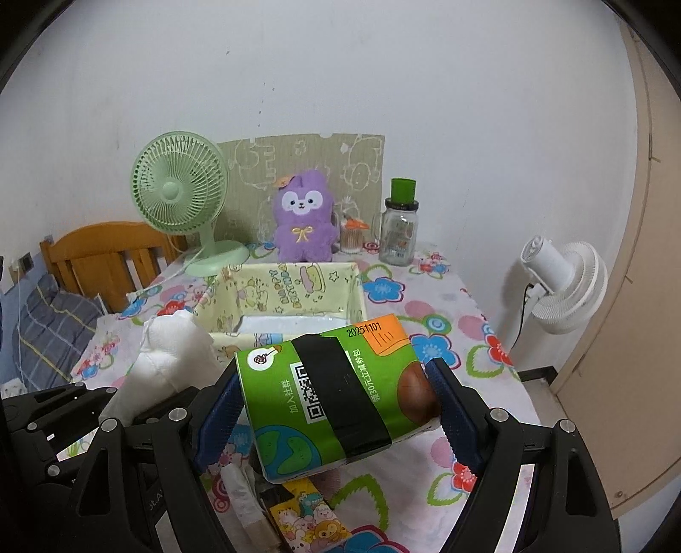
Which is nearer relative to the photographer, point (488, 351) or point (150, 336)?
point (150, 336)

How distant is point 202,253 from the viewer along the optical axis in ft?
1.853

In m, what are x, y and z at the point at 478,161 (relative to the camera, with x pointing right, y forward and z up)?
(0.366, 0.555, 0.340)

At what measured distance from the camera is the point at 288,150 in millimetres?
561

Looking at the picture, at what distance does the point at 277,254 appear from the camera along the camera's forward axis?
0.623 metres

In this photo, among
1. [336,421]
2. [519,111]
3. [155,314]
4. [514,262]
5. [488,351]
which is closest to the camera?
[336,421]

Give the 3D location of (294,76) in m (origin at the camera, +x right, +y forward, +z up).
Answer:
(-0.104, 0.455, 0.505)

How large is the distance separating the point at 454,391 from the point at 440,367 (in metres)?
0.015

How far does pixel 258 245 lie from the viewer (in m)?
0.673

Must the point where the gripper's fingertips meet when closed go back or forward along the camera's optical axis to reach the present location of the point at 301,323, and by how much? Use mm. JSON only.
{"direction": "forward", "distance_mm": 255}

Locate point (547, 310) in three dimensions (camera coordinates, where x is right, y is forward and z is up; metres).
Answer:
(0.569, 0.544, -0.051)

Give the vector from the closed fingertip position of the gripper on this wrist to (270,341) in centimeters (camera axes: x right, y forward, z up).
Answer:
(-6.4, 10.3, -0.9)

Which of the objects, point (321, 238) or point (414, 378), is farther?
point (321, 238)

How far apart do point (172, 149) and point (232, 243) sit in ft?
1.012

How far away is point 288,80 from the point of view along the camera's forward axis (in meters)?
0.460

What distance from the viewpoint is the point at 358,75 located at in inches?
17.92

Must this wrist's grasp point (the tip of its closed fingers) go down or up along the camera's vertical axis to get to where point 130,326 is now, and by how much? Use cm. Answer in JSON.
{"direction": "down", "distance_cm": 3.0}

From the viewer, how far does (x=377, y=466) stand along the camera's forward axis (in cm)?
21.6

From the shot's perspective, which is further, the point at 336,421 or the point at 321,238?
the point at 321,238

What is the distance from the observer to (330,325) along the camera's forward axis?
38.3cm

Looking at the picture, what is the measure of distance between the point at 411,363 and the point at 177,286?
55.5cm

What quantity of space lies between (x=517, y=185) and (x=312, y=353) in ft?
2.556

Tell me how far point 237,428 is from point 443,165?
0.684m

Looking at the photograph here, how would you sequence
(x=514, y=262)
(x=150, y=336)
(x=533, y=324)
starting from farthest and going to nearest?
(x=533, y=324) > (x=514, y=262) > (x=150, y=336)

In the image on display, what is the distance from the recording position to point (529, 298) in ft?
1.932

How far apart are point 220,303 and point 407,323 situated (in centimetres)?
27.9

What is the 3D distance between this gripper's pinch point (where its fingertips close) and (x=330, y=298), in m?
0.255
